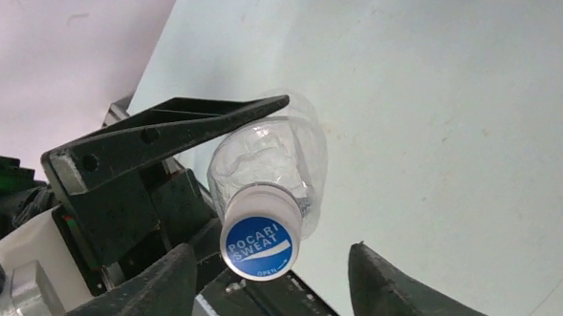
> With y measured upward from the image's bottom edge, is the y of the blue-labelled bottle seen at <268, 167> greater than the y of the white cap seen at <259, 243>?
Yes.
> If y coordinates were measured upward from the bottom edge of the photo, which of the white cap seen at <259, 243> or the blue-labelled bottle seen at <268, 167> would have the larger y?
The blue-labelled bottle.
